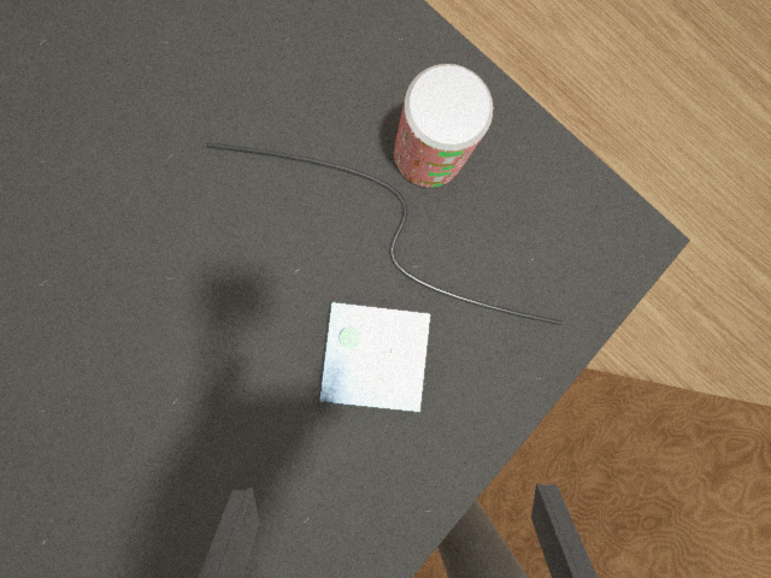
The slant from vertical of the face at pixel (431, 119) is 90°.
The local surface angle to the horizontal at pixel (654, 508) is 90°.
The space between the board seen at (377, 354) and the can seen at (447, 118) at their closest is 13 centimeters.
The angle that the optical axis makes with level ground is 85°.
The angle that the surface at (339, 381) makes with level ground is 0°.
